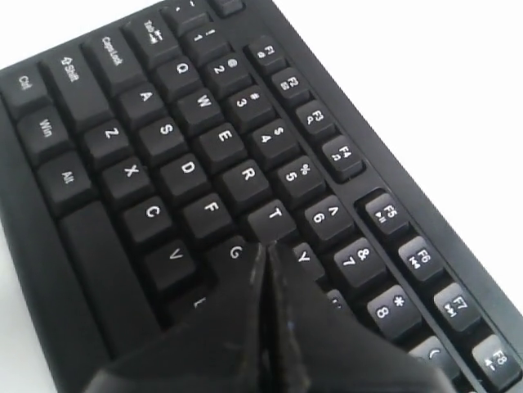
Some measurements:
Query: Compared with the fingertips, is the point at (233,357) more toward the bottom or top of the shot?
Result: bottom
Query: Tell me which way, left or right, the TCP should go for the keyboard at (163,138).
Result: left
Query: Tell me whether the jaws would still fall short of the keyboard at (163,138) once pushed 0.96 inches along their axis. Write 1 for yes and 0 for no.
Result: 1
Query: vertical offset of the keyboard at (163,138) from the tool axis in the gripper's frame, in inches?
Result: 1.3 inches up
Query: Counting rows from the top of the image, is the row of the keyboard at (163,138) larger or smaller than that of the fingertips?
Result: smaller
